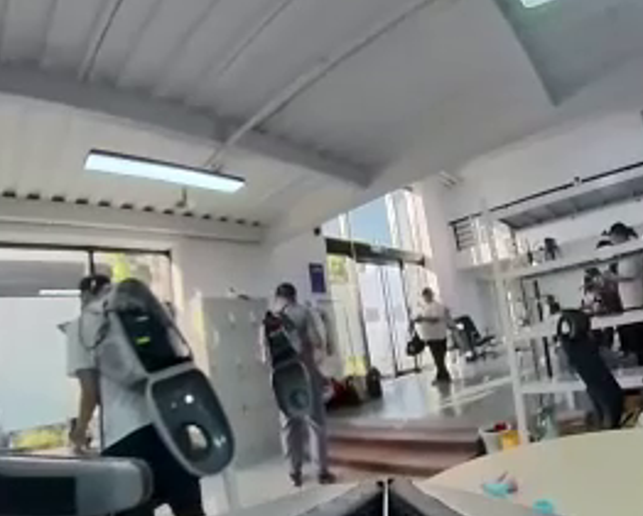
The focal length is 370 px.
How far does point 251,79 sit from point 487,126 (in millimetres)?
1929

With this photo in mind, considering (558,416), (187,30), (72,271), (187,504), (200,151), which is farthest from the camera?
(72,271)

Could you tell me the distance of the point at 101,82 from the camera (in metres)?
2.14

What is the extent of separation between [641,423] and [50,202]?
16.120 ft

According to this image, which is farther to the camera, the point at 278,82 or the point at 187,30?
the point at 278,82

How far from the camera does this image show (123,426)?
133.4 cm

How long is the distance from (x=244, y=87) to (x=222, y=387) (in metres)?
2.82

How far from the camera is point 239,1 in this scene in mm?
1771

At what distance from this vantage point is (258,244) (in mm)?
5093

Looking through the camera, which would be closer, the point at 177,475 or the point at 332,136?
the point at 177,475

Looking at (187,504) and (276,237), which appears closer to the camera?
(187,504)

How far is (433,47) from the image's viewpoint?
2181 millimetres

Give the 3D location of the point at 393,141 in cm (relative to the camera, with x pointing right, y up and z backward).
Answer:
(63.8, 107.3, -329.6)

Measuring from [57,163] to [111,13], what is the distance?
174.1 centimetres

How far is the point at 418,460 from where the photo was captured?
9.284 ft

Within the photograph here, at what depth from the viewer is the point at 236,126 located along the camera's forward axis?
2.83m

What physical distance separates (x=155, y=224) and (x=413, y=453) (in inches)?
142.73

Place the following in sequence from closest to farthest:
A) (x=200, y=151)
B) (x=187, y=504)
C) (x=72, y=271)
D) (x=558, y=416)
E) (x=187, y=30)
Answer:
(x=187, y=504), (x=187, y=30), (x=558, y=416), (x=200, y=151), (x=72, y=271)

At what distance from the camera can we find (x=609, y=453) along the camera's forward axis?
67.3 cm

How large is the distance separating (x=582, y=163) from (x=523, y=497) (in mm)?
7989

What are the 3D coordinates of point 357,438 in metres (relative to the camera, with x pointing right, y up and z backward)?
(0.335, -1.867, -3.545)

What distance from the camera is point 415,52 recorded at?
7.310 feet

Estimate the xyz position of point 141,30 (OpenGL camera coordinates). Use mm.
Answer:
(-1001, 1239, -1841)
